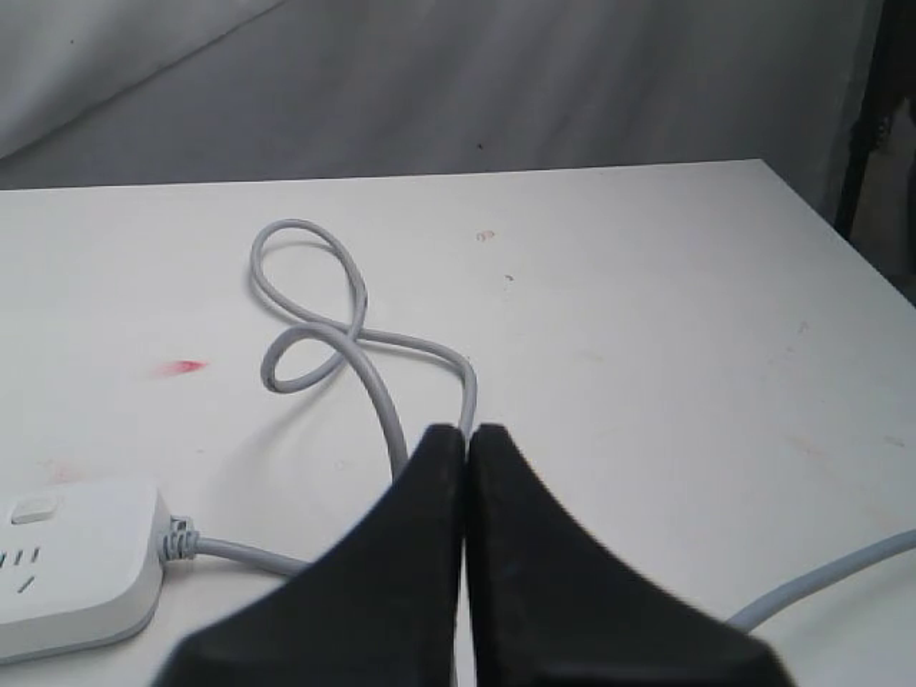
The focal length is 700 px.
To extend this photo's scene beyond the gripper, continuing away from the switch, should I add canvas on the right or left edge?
right

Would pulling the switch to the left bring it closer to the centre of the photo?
no

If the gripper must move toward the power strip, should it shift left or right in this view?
left

